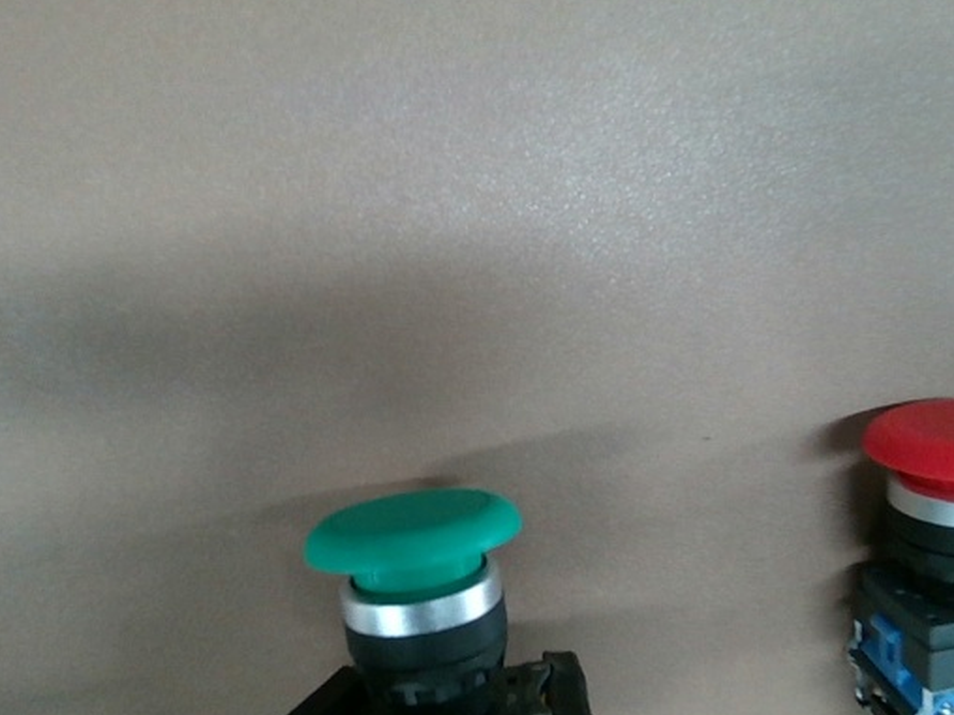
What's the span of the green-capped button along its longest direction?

Approximately 0.036 metres.

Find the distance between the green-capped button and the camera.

I'd say 0.123 metres.

